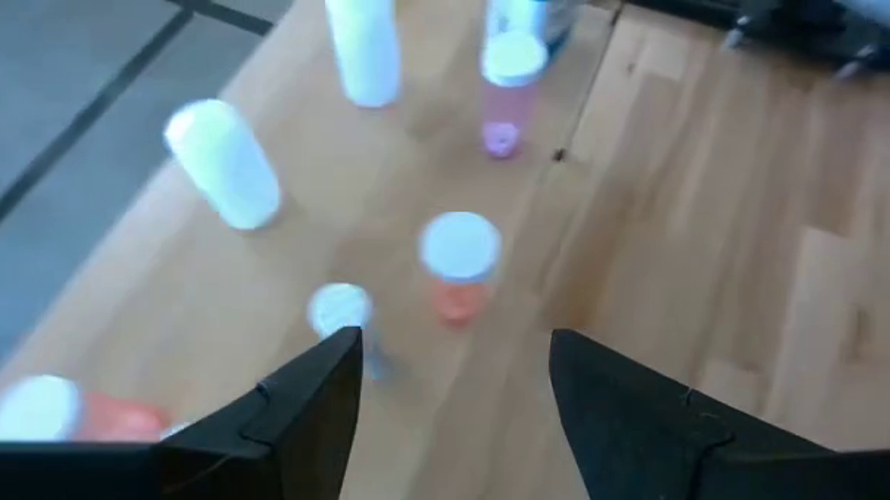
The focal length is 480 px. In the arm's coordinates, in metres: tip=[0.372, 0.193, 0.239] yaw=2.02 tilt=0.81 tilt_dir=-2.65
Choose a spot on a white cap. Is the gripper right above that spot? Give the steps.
White cap: at (459, 243)
Where the gripper would land: (456, 452)
Gap right in the image: about 0.001 m
Gap up in the image: about 0.052 m
Image right, in the arm's axes = (cos(yaw), sin(yaw)) = (cos(2.02), sin(2.02)) = (-0.434, 0.901)
Image up, in the arm's axes = (-sin(yaw), cos(yaw)) = (-0.901, -0.434)
Move = gap right * image right + gap up * image up = 0.001 * (-0.434, 0.901) + 0.052 * (-0.901, -0.434) = (-0.047, -0.022) m
Goal = tip + move = (0.372, 0.193) + (-0.047, -0.022) = (0.325, 0.171) m
Distance to move = sqrt((-0.047)^2 + (-0.022)^2) = 0.052 m
Lined up (within 0.02 m)? 0.052 >= 0.02, so no
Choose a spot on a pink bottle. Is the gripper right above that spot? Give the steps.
Pink bottle: at (515, 50)
Where the gripper would land: (456, 452)
Gap right in the image: about 0.028 m
Gap up in the image: about 0.144 m
Image right, in the arm's axes = (cos(yaw), sin(yaw)) = (cos(2.02), sin(2.02)) = (-0.434, 0.901)
Image up, in the arm's axes = (-sin(yaw), cos(yaw)) = (-0.901, -0.434)
Move = gap right * image right + gap up * image up = 0.028 * (-0.434, 0.901) + 0.144 * (-0.901, -0.434) = (-0.142, -0.037) m
Goal = tip + move = (0.372, 0.193) + (-0.142, -0.037) = (0.230, 0.156) m
Distance to move = sqrt((-0.142)^2 + (-0.037)^2) = 0.147 m
Lined up (within 0.02 m)? 0.147 >= 0.02, so no
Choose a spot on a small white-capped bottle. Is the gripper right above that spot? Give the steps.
Small white-capped bottle: at (211, 141)
Where the gripper would land: (456, 452)
Gap right in the image: about -0.099 m
Gap up in the image: about 0.101 m
Image right, in the arm's axes = (cos(yaw), sin(yaw)) = (cos(2.02), sin(2.02)) = (-0.434, 0.901)
Image up, in the arm's axes = (-sin(yaw), cos(yaw)) = (-0.901, -0.434)
Move = gap right * image right + gap up * image up = -0.099 * (-0.434, 0.901) + 0.101 * (-0.901, -0.434) = (-0.048, -0.133) m
Goal = tip + move = (0.372, 0.193) + (-0.048, -0.133) = (0.324, 0.060) m
Distance to move = sqrt((-0.048)^2 + (-0.133)^2) = 0.141 m
Lined up (within 0.02 m)? 0.141 >= 0.02, so no
